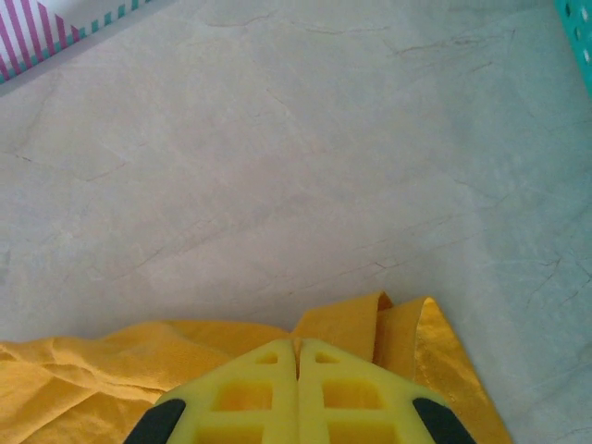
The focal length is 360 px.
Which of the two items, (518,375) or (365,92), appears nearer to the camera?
(518,375)

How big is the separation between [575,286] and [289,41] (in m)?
0.185

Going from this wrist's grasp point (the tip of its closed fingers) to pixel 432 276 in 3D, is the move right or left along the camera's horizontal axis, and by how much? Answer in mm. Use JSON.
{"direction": "right", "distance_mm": 65}

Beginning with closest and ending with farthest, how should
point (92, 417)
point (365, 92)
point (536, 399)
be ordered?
1. point (536, 399)
2. point (365, 92)
3. point (92, 417)

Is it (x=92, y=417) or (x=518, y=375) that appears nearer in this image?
(x=518, y=375)

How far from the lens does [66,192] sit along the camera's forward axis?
245mm

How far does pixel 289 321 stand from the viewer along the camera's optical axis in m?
0.191

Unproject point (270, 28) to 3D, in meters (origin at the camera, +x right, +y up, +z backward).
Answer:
(-0.012, 0.112, -0.207)

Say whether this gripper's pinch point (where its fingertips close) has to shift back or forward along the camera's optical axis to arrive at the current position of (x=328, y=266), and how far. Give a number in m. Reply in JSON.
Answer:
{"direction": "forward", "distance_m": 0.094}

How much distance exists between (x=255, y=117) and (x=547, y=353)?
18.2 centimetres

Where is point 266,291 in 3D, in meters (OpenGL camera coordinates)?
(-0.013, -0.037, -0.196)

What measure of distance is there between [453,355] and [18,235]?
0.287 metres

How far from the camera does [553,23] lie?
0.537ft

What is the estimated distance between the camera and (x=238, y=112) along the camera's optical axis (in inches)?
8.23

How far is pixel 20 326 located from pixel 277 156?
8.46 inches

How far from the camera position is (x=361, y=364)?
75mm

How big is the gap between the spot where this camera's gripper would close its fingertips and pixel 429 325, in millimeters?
99

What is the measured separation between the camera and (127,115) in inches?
9.20

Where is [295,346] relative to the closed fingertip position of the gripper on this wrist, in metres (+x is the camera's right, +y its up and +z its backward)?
(-0.001, 0.006, 0.008)

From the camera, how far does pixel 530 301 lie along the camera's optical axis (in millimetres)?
159

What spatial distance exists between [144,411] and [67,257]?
0.112 m

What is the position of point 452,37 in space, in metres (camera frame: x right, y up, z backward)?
(0.079, 0.091, -0.176)

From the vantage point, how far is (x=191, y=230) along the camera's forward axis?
0.213 metres

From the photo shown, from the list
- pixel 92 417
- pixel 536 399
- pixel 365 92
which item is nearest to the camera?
pixel 536 399

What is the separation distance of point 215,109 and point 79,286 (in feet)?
0.475

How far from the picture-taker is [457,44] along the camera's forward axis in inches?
6.91
